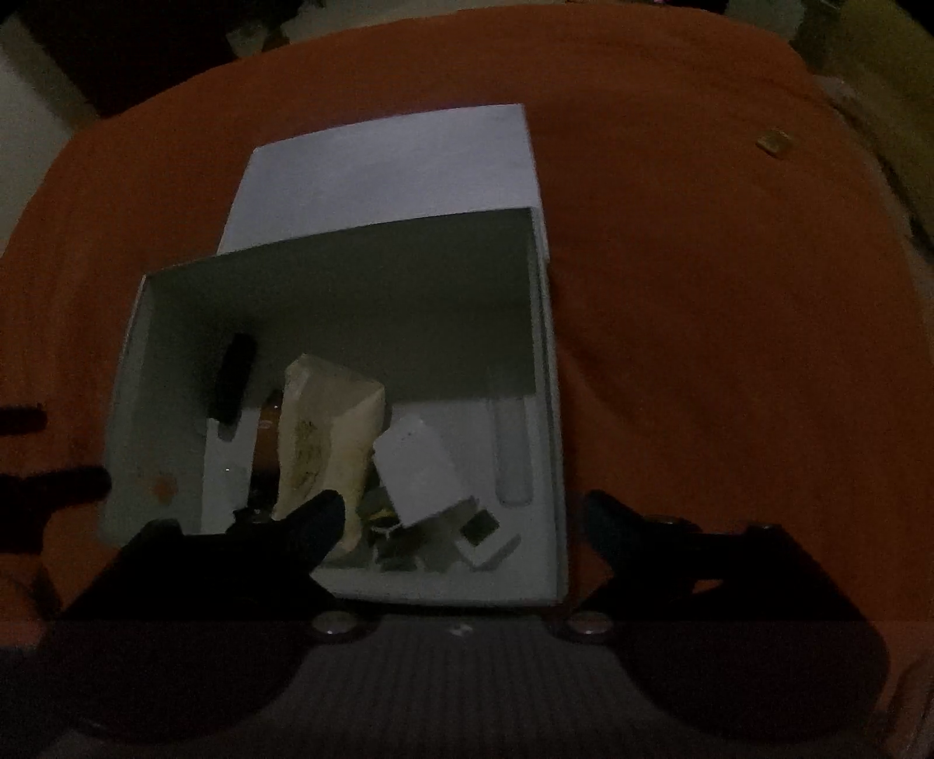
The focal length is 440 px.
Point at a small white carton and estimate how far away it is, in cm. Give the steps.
Pixel: (421, 473)
Edges: (382, 483), (447, 451)
Size in the image = √((447 - 382)² + (483 - 451)²) = 72 px
Physical size ≈ 5.6 cm
Depth = focal length · physical size / size in the image = 440 · 5.6 / 72 = 34.2 cm
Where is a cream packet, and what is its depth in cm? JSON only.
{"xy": [327, 432], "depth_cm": 33.0}
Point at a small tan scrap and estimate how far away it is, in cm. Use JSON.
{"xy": [774, 143], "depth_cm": 40.3}
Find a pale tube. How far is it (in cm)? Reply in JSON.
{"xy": [511, 456], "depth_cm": 35.1}
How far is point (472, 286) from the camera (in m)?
0.352
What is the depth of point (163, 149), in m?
0.570
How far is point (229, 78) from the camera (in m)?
0.607
